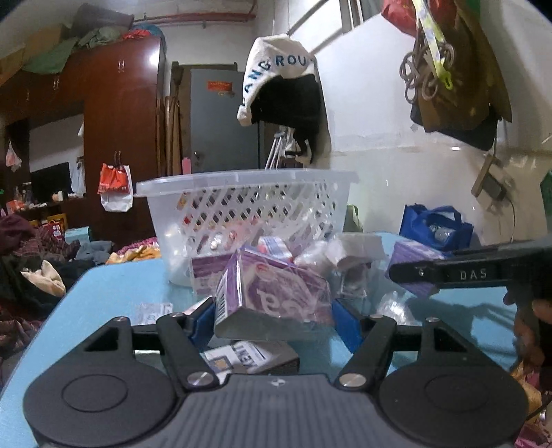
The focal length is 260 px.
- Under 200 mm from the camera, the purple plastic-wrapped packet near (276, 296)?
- Yes.
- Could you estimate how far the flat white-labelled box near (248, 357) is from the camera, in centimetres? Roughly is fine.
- Approximately 16 cm.
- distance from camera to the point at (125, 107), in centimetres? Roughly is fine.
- Approximately 188 cm.
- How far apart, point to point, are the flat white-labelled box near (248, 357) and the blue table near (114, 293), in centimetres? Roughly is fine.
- Approximately 22 cm.
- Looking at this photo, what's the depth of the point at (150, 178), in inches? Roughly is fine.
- Approximately 85 in.
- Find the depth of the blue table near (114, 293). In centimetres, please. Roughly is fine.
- Approximately 27 cm.
